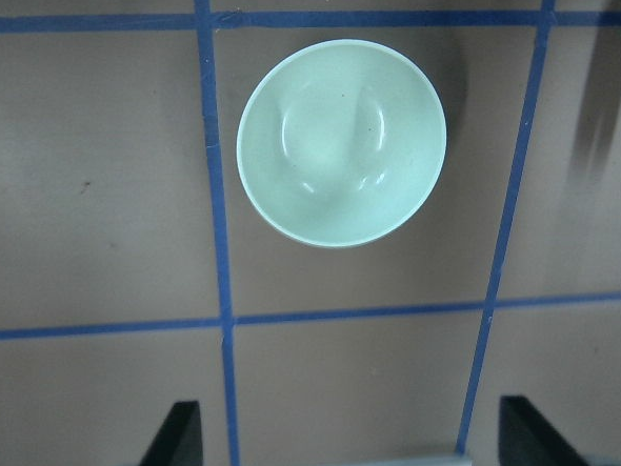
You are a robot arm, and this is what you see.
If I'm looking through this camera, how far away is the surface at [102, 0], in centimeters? 30.8 cm
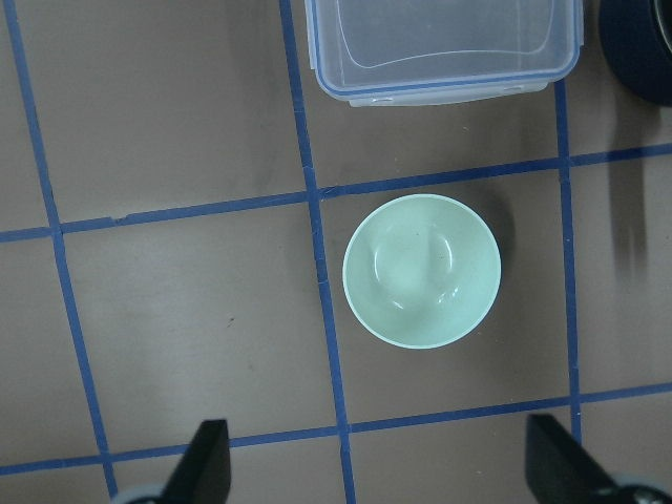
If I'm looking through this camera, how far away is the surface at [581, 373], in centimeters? 48.9 cm
